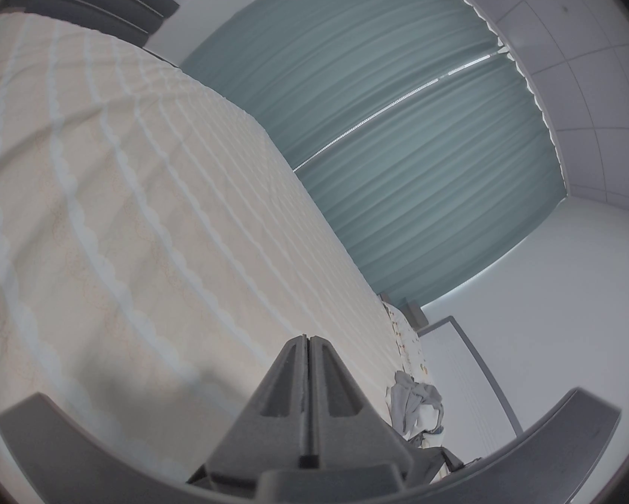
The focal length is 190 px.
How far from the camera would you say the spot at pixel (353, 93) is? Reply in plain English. About 119.4 cm.
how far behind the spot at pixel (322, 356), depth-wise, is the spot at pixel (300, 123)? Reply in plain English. Approximately 122.7 cm.
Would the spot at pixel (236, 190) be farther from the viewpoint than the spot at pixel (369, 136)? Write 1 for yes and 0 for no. 0
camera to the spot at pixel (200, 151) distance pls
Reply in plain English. Roughly 31.8 cm from the viewpoint.
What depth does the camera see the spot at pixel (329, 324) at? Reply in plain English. 44.2 cm, roughly.
